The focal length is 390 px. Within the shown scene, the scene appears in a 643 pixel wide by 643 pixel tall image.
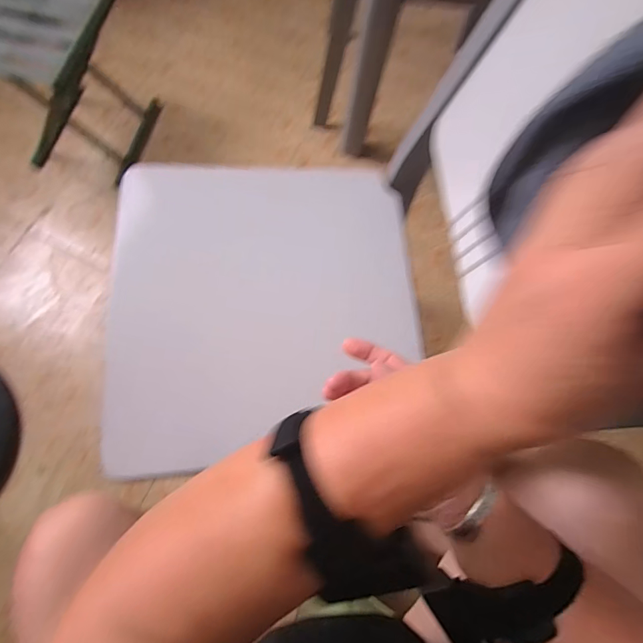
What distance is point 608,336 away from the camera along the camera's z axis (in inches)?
6.11

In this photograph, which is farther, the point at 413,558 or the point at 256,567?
the point at 413,558

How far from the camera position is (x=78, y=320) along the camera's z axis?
34.28 inches

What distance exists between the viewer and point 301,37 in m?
1.154

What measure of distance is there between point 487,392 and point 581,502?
0.262 m

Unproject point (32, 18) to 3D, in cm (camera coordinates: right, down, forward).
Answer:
(-60.0, -62.3, 77.2)

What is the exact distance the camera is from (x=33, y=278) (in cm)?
89.4

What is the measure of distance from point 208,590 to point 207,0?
1.528 meters

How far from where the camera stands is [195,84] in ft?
3.628

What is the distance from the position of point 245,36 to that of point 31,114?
0.654 metres

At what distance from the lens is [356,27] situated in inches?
30.88

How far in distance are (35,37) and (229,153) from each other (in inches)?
17.95

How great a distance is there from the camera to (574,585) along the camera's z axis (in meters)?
0.287

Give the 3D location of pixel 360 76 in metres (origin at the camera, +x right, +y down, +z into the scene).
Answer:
(0.076, -0.512, 0.839)

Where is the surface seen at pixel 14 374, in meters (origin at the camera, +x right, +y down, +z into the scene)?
(-0.694, 0.121, 0.810)

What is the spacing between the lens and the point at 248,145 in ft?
3.458

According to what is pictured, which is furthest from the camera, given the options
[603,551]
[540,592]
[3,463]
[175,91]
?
[175,91]

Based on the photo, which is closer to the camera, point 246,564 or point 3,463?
point 246,564

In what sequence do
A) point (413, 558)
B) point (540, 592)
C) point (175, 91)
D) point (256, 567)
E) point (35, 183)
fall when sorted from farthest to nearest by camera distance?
point (175, 91)
point (35, 183)
point (540, 592)
point (413, 558)
point (256, 567)

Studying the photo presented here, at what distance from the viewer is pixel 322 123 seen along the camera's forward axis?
1052 millimetres

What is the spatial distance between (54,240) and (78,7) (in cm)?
51.4

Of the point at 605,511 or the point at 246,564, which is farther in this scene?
the point at 605,511

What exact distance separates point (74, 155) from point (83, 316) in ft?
1.481
